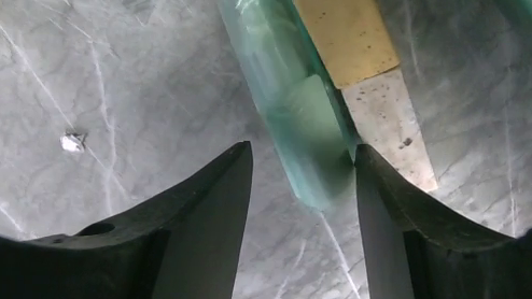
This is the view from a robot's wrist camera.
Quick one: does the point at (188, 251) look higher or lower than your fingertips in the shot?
Lower
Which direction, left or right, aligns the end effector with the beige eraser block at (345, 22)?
Right
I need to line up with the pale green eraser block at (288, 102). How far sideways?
0.3 cm left
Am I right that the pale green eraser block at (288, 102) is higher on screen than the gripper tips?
Yes
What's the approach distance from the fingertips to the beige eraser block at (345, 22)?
1.6 cm
